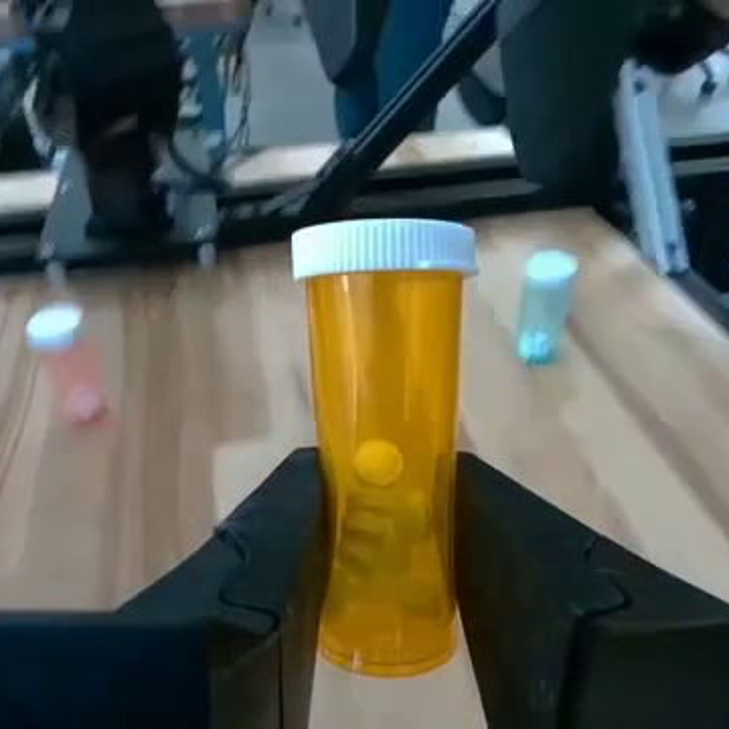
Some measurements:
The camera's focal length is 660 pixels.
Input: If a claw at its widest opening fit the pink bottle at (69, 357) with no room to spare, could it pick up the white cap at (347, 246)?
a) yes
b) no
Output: a
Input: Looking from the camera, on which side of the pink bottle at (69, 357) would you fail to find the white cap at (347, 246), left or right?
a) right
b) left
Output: b
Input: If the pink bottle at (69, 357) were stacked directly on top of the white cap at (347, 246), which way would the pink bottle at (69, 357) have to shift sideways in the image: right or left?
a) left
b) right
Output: b
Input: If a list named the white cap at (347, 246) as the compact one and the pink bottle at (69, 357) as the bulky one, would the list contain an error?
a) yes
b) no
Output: b
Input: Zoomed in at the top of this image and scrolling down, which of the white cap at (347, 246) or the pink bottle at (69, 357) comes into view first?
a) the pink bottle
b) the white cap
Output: b
